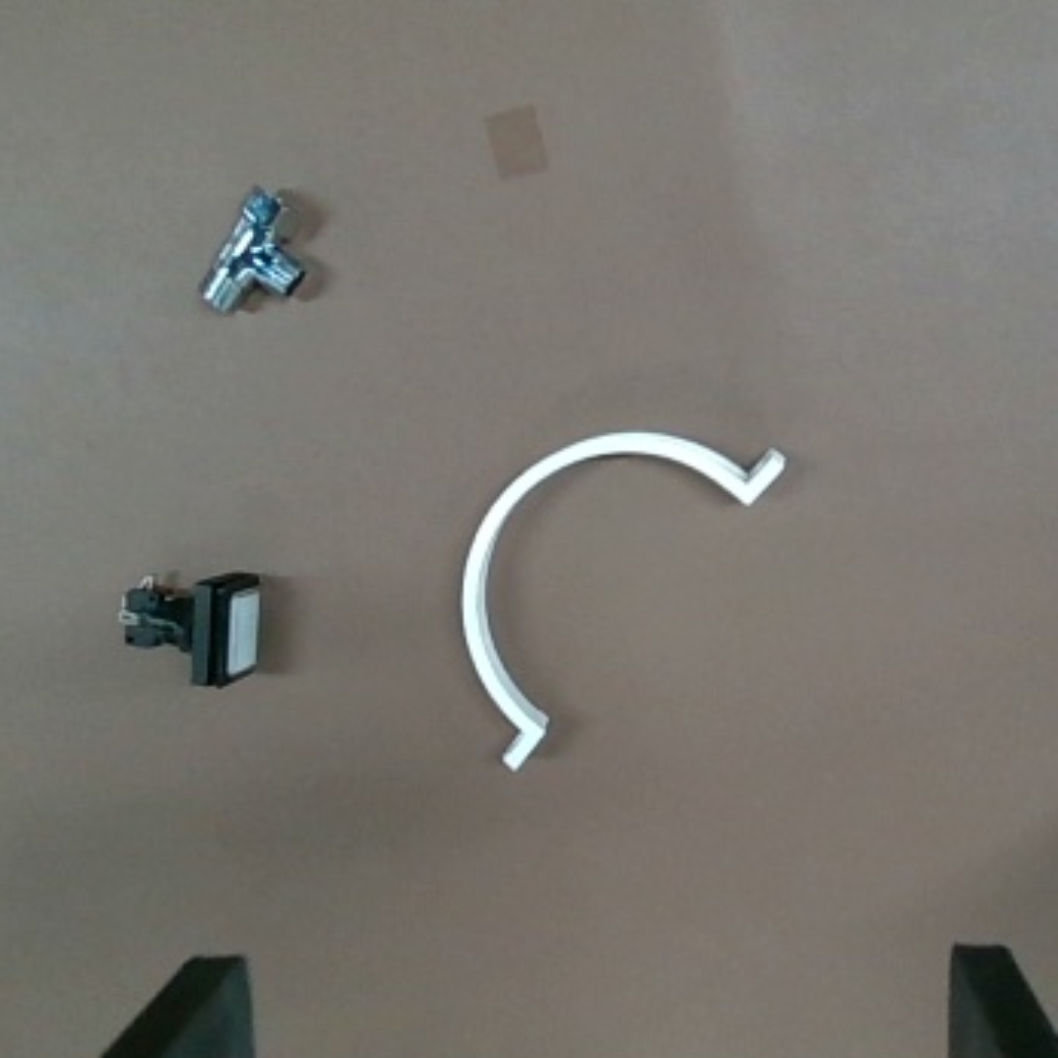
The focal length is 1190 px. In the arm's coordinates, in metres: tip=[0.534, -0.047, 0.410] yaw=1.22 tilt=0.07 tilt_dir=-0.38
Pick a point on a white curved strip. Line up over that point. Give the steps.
White curved strip: pixel (660, 446)
Spot straight below the gripper: (661, 518)
Offset right in the image ≈ 0.001 m
Offset up in the image ≈ 0.035 m
Image right, in the arm's axes = (cos(yaw), sin(yaw)) = (cos(1.22), sin(1.22)) = (0.344, 0.939)
Image up, in the arm's axes = (-sin(yaw), cos(yaw)) = (-0.939, 0.344)
Move = offset right × image right + offset up × image up = 0.001 × (0.344, 0.939) + 0.035 × (-0.939, 0.344) = (-0.033, 0.013) m
New position = tip + move = (0.534, -0.047) + (-0.033, 0.013) = (0.501, -0.034) m
Length of the move = √((-0.033)² + 0.013²) = 0.035 m
Lined up to begin with (within 0.02 m)? 0.035 ≥ 0.02, so no
